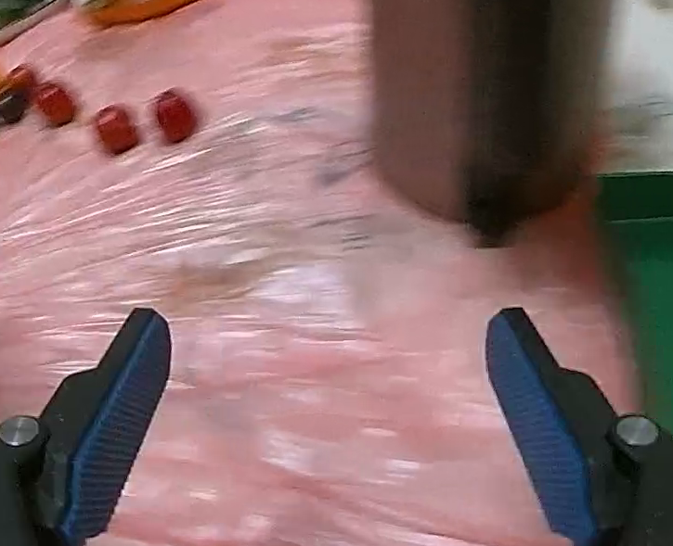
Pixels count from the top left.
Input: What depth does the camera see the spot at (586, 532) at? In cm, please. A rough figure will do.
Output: 7 cm.
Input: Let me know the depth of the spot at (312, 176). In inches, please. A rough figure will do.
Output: 13 in.
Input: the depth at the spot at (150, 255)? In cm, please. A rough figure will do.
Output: 29 cm.
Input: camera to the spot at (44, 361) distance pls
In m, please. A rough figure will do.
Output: 0.24 m.
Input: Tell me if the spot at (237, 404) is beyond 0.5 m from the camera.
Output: No.
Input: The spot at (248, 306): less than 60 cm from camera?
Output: Yes.
